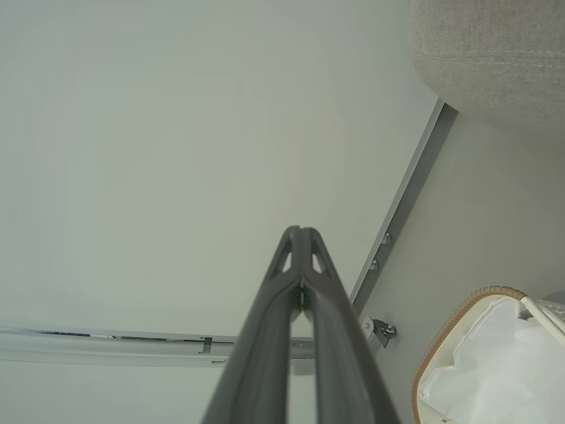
the seat at (x=534, y=59) vs the point at (x=77, y=28) nearer: seat at (x=534, y=59)
farther target (the point at (x=12, y=259), the point at (x=539, y=267)): point at (x=12, y=259)
the point at (x=458, y=254) camera distance (cm): 59.4
farther from camera (the point at (x=366, y=221) vs the point at (x=511, y=396)): point at (x=366, y=221)
the point at (x=235, y=34) depth (cm): 52.6
the point at (x=366, y=221) / the seat at (x=534, y=59) distance (cm): 59.4
